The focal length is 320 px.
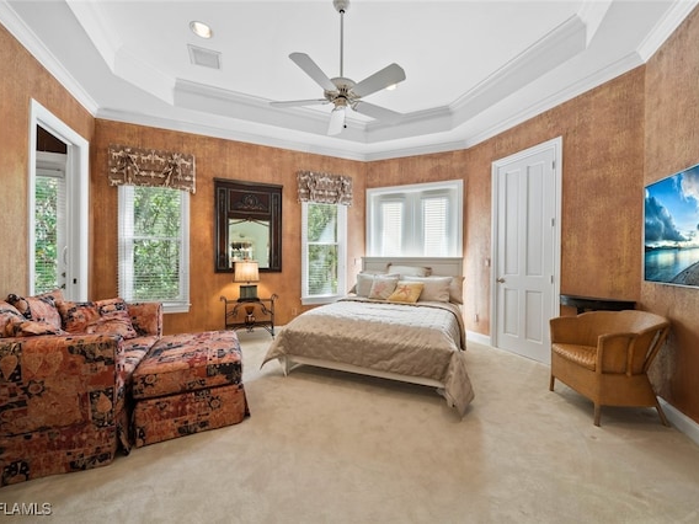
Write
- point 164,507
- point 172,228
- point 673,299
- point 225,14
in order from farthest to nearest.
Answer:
point 172,228 → point 225,14 → point 673,299 → point 164,507

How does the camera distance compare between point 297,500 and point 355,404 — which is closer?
point 297,500

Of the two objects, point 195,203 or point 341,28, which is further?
point 195,203

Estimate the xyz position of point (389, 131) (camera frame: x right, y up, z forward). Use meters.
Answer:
(0.64, 2.05, 5.03)

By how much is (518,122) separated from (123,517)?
197 inches

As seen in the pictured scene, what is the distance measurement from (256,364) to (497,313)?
3.15m

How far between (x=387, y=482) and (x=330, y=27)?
11.5 feet

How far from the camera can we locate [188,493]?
1690 mm

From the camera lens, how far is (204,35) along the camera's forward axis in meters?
3.04

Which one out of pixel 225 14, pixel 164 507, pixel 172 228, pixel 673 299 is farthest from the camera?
pixel 172 228

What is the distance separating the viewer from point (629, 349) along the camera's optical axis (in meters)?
2.22

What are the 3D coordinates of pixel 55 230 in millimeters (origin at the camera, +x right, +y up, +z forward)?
(-3675, 395, 4188)

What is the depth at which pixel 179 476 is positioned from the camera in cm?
182

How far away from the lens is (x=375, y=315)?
334 cm

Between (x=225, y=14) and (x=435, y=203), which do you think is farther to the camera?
(x=435, y=203)

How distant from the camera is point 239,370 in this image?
2369 mm

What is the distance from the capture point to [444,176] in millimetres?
5092

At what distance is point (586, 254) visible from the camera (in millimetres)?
3186

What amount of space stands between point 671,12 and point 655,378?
279cm

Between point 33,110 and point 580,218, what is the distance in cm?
512

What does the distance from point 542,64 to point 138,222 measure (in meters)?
5.04

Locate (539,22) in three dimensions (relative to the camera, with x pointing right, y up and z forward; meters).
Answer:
(1.67, 2.10, 2.77)

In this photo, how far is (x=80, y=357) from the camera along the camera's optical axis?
5.92ft
